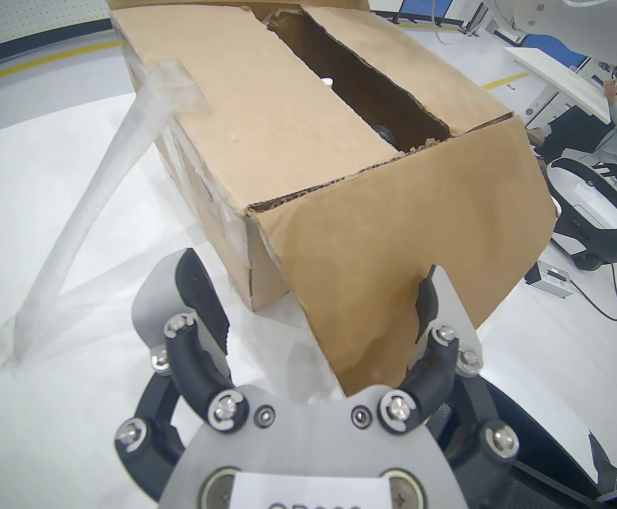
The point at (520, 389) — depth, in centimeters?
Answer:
95.9cm
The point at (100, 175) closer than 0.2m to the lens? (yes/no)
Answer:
Yes
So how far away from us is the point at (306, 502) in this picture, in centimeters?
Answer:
4.5cm
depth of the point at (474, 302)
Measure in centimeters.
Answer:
15.0cm
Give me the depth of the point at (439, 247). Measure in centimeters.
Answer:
13.9cm
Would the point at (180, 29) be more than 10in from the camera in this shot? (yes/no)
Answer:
No
